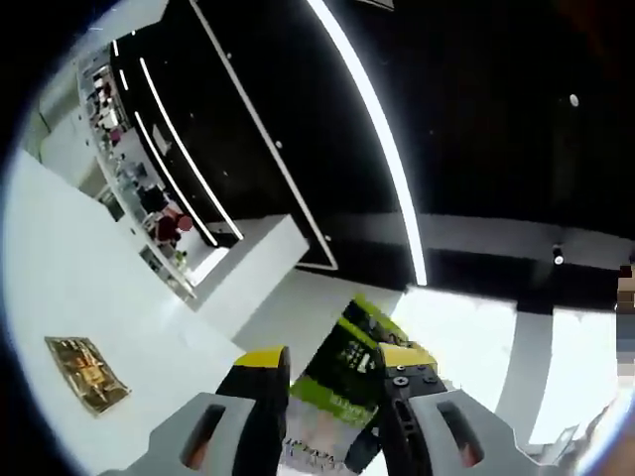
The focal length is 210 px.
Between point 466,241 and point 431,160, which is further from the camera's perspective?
point 466,241

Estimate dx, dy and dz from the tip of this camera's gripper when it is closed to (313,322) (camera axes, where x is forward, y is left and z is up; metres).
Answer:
(2.839, 0.206, -1.035)

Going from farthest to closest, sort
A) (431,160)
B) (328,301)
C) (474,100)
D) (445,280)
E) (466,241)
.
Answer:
(328,301)
(445,280)
(466,241)
(431,160)
(474,100)

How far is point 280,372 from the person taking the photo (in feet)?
0.242

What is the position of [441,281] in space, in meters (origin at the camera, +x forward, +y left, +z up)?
(2.593, -1.576, -0.446)

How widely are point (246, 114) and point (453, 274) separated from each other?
3488 millimetres

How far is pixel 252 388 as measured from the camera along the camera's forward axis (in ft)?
0.206

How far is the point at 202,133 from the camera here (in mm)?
2853

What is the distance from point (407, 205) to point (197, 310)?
262.8 centimetres

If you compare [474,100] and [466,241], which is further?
[466,241]

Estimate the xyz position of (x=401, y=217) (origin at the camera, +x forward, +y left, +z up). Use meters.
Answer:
(2.315, -0.857, 0.362)

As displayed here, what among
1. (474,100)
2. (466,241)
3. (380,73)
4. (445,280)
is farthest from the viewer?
(445,280)

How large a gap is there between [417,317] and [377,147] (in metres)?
2.091

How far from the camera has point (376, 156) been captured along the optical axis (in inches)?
77.61

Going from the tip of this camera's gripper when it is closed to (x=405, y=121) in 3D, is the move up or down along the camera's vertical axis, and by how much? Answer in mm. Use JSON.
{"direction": "up", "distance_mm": 1205}

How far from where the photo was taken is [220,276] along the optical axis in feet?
8.240

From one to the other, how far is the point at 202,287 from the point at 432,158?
10.091 ft

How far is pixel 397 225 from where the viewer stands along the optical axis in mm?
2415

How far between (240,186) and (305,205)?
139.5 centimetres

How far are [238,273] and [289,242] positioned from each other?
3.084 ft

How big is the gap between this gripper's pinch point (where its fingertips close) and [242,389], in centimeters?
7.0

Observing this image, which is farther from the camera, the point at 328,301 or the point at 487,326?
the point at 328,301

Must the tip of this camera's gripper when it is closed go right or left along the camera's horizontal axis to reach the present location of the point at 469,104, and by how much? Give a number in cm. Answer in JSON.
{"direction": "right", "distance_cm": 118.2}

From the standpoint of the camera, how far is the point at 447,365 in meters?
1.795

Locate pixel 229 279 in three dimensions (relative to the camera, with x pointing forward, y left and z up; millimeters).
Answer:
(2470, 1245, -386)

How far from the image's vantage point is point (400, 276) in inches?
115.75

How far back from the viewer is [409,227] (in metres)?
2.083
